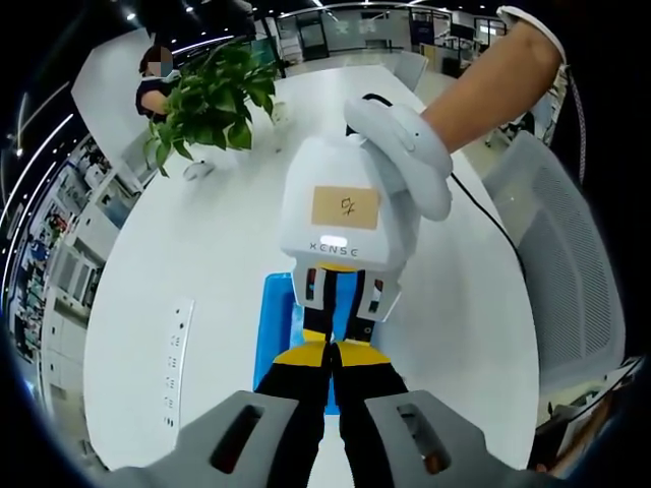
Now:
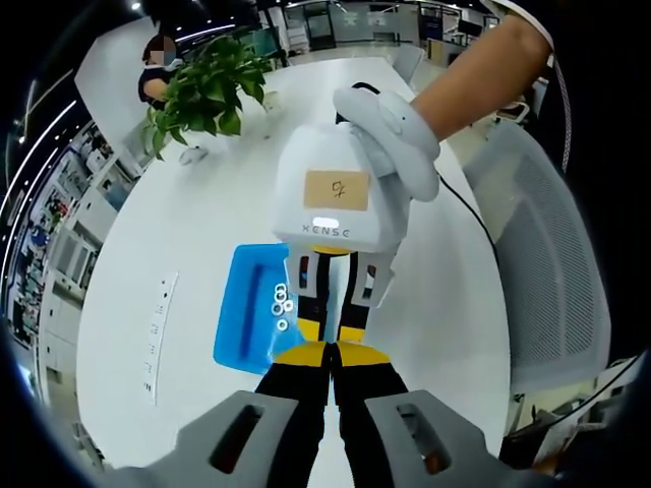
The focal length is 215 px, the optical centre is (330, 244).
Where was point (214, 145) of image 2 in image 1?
[221, 160]
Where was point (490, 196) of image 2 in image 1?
[509, 207]
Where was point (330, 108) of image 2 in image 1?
[339, 119]
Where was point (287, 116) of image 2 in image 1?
[296, 128]
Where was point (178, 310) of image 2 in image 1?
[198, 342]
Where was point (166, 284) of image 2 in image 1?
[181, 313]
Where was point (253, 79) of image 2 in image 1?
[264, 89]
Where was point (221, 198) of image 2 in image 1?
[235, 218]
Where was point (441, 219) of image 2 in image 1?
[469, 234]
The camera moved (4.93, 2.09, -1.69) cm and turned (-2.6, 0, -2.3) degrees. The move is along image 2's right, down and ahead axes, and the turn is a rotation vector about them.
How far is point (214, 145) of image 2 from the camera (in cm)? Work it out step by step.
Same point in image 1: (221, 160)
Lens distortion: too large to triangulate
Estimated depth ≈ 56.4 cm
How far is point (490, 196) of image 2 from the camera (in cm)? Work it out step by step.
Same point in image 1: (509, 207)
Lens distortion: too large to triangulate
Estimated depth ≈ 34.3 cm
